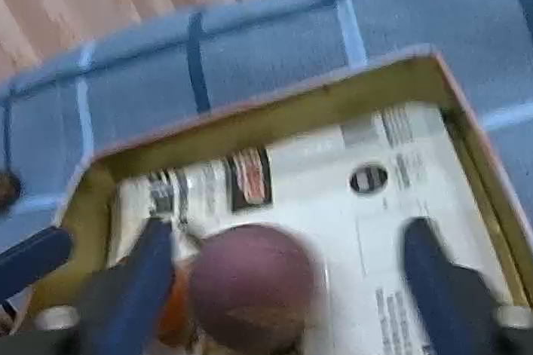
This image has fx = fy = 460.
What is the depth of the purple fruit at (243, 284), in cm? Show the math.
Actual size: about 4.4 cm
Edge pixels: (191, 268), (310, 306)
Apparent size = sqrt((310 - 191)^2 + (306 - 268)^2) = 125 px
Distance = focal length * actual size / apparent size = 460 * 4.4 / 125 = 16.2 cm
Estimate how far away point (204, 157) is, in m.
0.253
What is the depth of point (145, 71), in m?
0.316
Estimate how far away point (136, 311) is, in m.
0.082
